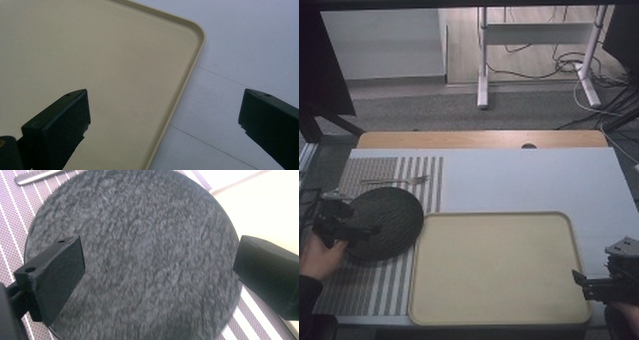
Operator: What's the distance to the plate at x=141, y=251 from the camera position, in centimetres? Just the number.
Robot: 15.9
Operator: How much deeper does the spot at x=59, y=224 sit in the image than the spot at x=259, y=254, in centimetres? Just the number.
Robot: 7.4
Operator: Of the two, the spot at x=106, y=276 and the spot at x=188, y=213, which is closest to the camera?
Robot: spot at x=106, y=276
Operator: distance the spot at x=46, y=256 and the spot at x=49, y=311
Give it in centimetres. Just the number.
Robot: 2.2
